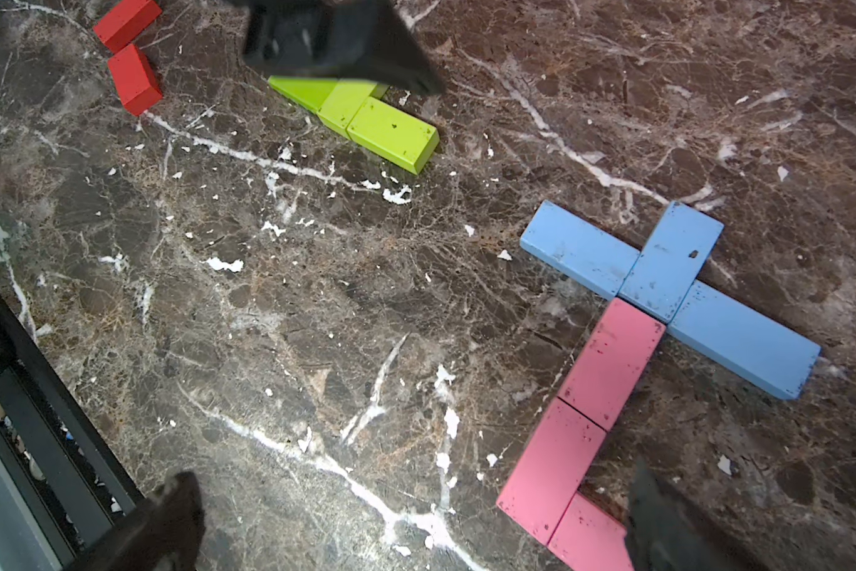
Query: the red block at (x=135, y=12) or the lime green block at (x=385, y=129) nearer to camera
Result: the lime green block
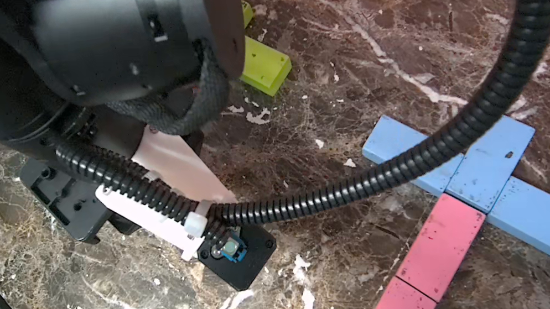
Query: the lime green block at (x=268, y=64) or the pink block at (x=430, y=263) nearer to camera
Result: the pink block
